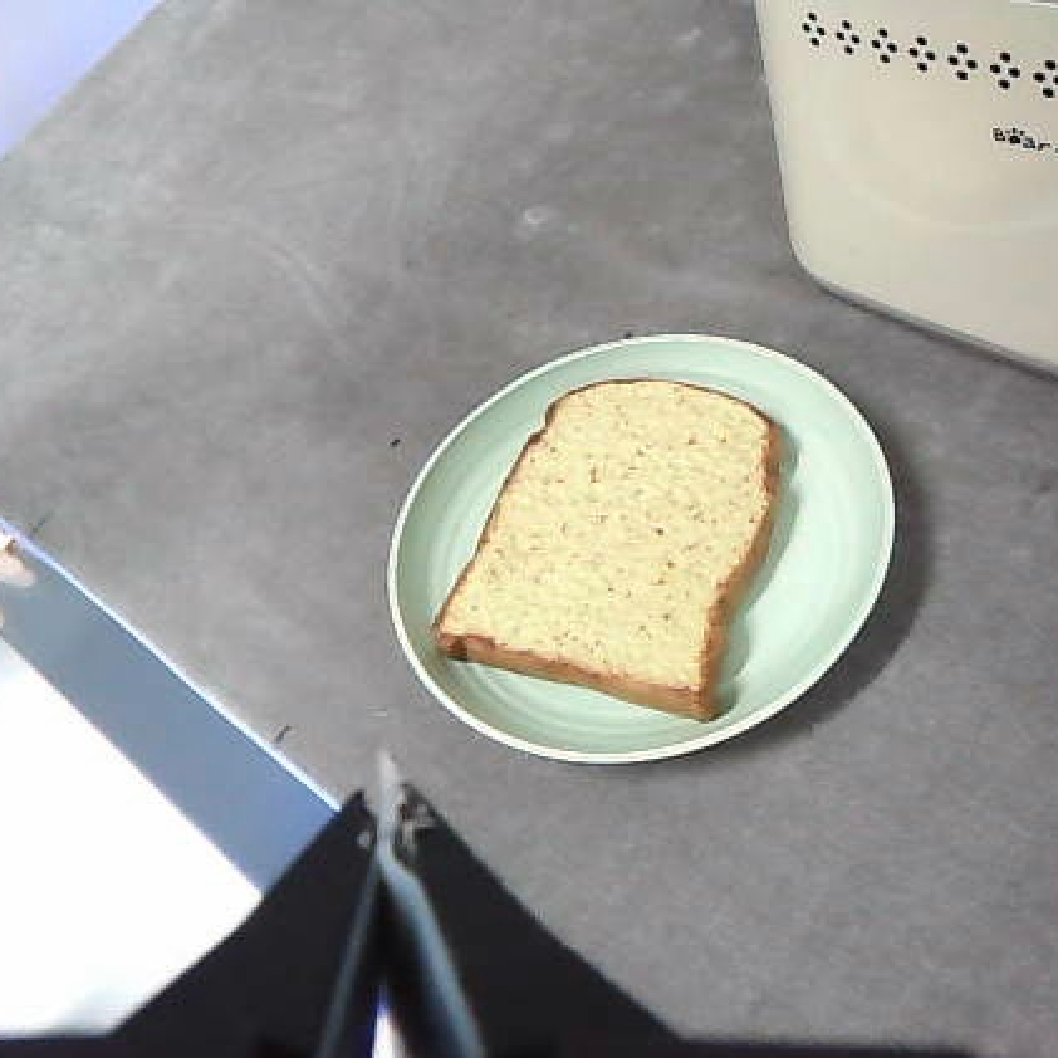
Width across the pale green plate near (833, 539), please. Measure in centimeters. approximately 20 cm
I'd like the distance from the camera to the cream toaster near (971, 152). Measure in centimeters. approximately 36 cm
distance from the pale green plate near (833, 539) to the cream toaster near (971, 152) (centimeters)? approximately 14 cm
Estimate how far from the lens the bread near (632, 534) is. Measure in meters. approximately 0.45 m
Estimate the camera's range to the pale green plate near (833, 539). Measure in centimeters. approximately 43 cm
